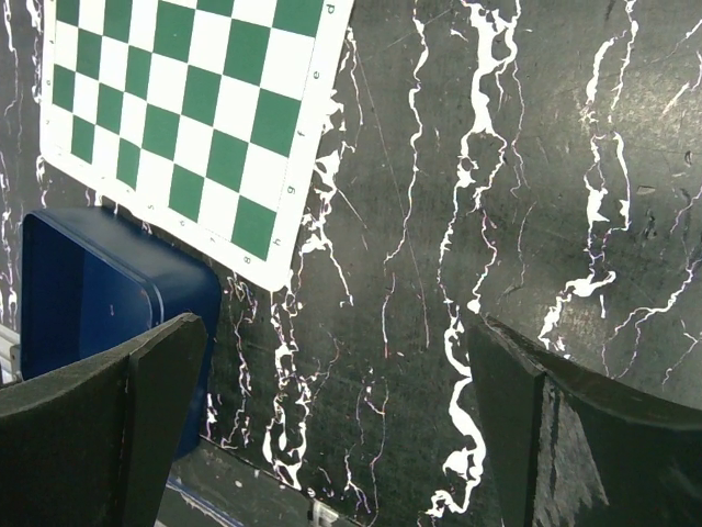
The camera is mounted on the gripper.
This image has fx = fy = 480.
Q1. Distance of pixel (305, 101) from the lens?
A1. About 29.8 centimetres.

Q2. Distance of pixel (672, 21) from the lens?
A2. About 19.4 centimetres.

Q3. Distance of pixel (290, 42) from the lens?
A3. About 29.8 centimetres.

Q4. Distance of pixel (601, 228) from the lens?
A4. About 22.0 centimetres.

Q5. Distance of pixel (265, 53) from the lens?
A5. About 30.9 centimetres.

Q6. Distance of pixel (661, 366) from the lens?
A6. About 21.5 centimetres.

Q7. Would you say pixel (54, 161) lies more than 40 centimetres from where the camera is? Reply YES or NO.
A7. YES

